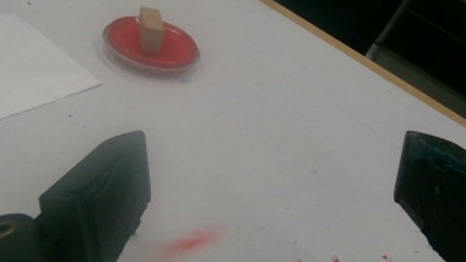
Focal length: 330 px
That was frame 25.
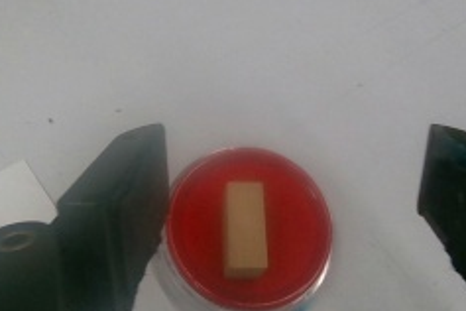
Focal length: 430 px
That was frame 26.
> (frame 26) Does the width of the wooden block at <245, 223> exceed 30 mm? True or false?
false
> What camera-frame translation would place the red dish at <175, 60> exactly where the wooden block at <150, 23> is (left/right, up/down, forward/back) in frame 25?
16 mm to the left, then 25 mm up, then 17 mm back
